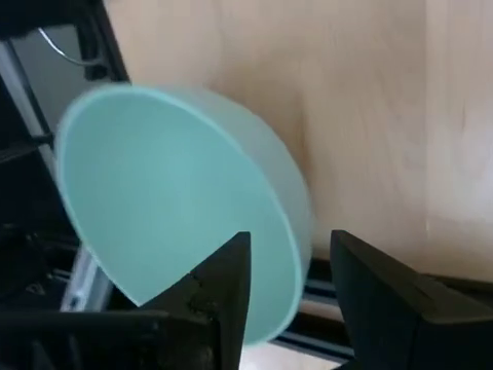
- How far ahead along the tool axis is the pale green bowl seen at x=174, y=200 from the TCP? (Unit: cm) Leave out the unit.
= 10.8
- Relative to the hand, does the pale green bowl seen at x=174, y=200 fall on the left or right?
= left
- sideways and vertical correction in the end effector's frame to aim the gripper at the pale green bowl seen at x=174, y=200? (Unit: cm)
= left by 6.6, down by 3.0
